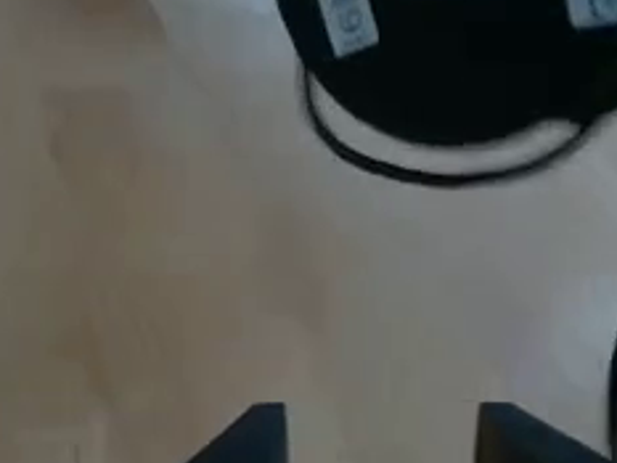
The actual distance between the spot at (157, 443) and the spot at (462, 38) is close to 3.6 inches.
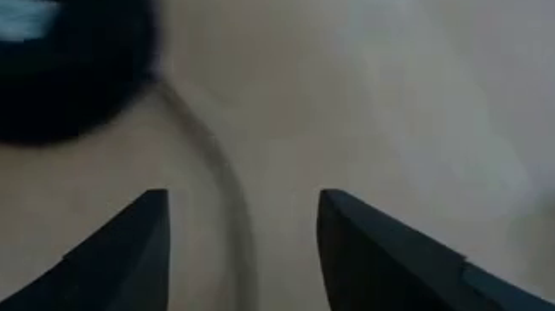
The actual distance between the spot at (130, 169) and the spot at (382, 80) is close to 3.1 inches.
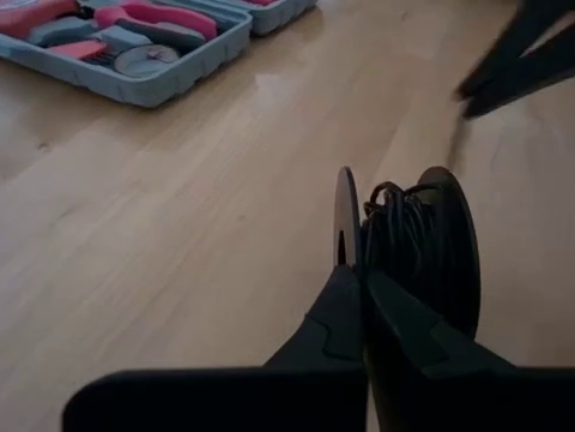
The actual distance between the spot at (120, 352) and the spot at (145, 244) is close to 2.0 inches.
